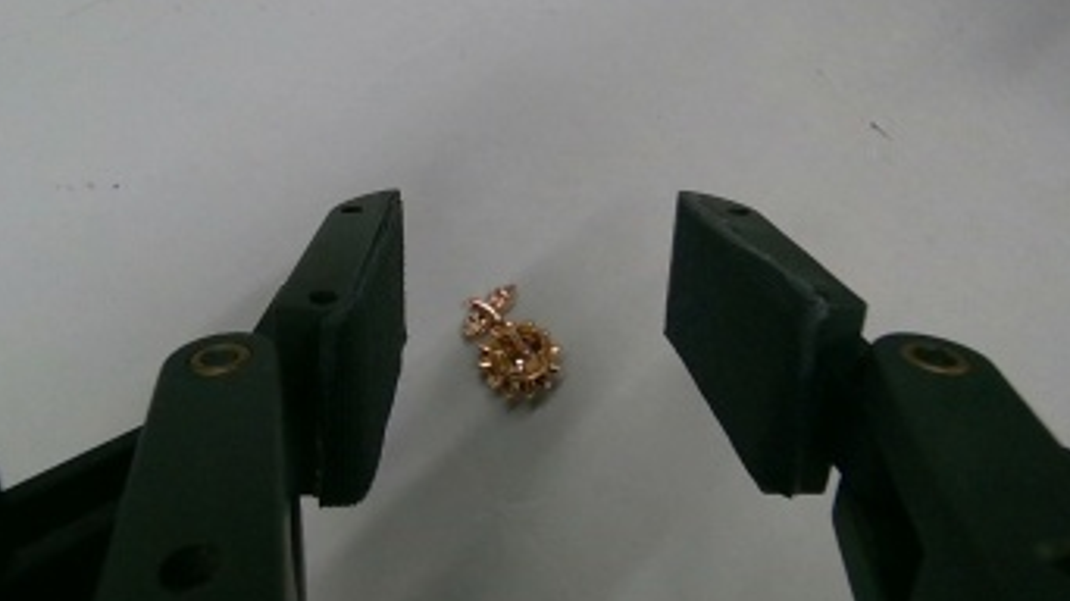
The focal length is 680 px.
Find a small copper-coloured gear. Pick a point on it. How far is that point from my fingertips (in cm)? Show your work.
Where the fingertips would meet: pixel (555, 253), depth ≈ 11.2 cm
Small copper-coloured gear: pixel (520, 361), depth ≈ 12.3 cm
Ahead = object depth − fingertip depth = 12.3 − 11.2 = 1.1 cm
Right of the fingertips ≈ -0.5 cm
Down from the fingertips ≈ 2.0 cm
Distance = √(ahead² + right² + down²) = √(1.1² + (-0.5)² + 2.0²) = 2.3 cm
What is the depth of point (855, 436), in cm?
7.2
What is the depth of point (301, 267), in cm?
8.2
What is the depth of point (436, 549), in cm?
11.1
